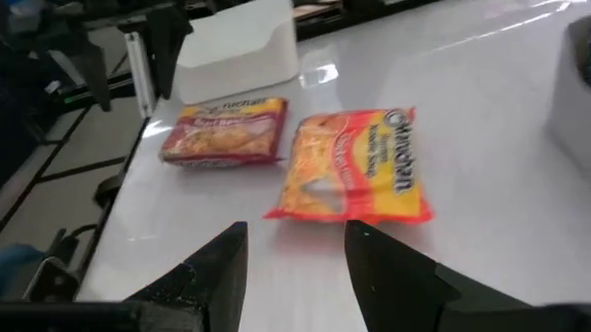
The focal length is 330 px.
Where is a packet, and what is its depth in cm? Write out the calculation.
Pixel: (224, 135)
Edges: (166, 139), (282, 129)
Size in the image = √((282 − 166)² + (139 − 129)²) = 116 px
Physical size ≈ 12.8 cm
Distance = focal length × physical size / size in the image = 330 × 12.8 / 116 = 36.4 cm
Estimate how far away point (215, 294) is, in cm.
6.4
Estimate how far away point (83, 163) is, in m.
2.119
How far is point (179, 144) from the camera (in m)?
0.355
